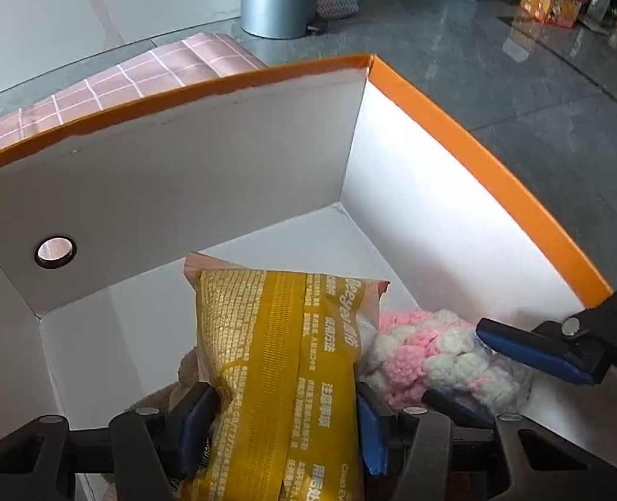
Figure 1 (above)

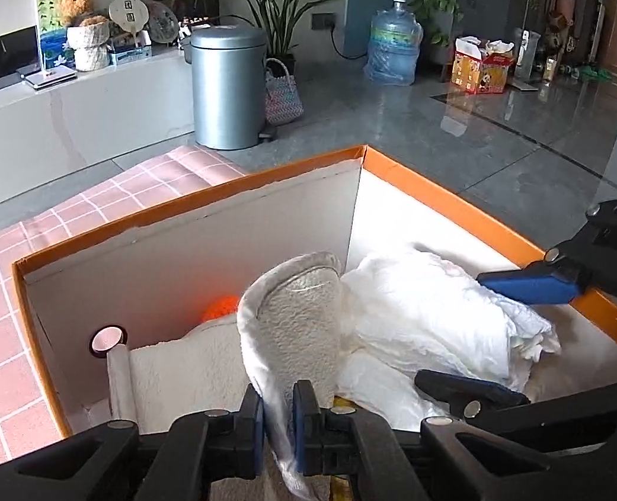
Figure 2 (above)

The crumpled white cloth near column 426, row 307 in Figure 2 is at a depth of 7.8 in.
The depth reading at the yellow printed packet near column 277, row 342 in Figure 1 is 5.4 in.
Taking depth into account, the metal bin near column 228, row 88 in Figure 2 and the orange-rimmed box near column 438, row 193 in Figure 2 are 48.9 in apart.
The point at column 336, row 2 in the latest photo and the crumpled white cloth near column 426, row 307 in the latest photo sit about 89.2 in from each other.
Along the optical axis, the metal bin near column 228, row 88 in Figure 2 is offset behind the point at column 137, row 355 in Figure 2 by 46.3 in.
